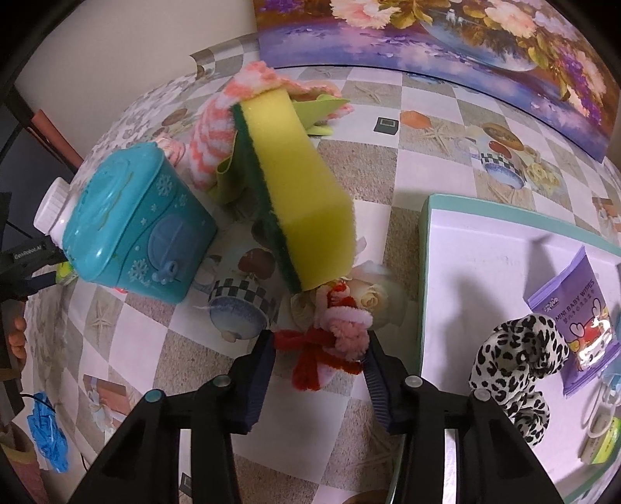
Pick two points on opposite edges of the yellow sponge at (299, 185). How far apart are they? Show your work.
True size ≈ 2.8 cm
Edges: (259, 201), (332, 174)
Size in pixels = √((332 - 259)² + (201 - 174)²) = 78 px
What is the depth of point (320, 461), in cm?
10.6
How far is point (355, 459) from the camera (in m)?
0.10
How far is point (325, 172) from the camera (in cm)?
8.0
